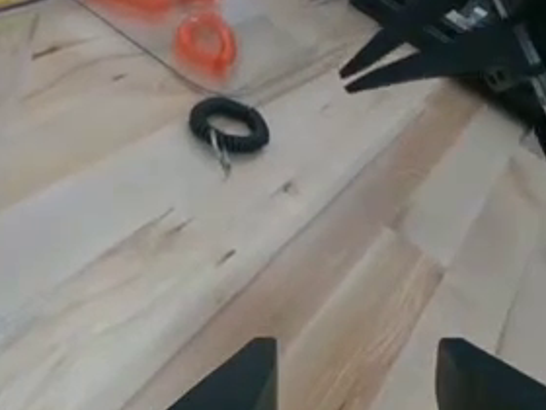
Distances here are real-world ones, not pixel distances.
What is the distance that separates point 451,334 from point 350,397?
0.286 ft

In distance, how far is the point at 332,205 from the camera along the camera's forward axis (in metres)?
0.379

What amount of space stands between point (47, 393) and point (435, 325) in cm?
20.1

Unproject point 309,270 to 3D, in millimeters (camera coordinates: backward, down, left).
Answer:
(-329, 35, -19)

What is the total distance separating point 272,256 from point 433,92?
0.316 metres

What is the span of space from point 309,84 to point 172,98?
12.9 centimetres

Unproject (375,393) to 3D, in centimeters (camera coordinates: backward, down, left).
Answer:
(-28.2, 8.7, -4.7)

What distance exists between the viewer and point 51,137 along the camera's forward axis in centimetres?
32.9

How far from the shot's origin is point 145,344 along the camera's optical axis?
255mm

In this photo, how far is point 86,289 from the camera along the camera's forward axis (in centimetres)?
26.5

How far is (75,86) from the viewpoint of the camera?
368 mm

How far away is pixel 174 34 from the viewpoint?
0.454m

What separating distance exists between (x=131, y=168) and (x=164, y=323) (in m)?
0.099

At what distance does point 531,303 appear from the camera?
385 millimetres

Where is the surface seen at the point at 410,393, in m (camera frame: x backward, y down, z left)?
(-0.290, 0.089, -0.065)

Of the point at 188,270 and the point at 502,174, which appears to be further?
the point at 502,174

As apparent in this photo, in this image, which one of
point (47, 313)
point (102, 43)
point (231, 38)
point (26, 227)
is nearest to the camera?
point (47, 313)

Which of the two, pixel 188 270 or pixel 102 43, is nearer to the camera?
pixel 188 270

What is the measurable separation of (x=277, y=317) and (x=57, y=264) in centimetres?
10.0

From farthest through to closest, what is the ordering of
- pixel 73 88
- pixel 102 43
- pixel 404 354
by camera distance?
pixel 102 43
pixel 73 88
pixel 404 354

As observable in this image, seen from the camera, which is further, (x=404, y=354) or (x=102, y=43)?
(x=102, y=43)

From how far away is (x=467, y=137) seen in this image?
0.533m

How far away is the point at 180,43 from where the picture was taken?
443 millimetres
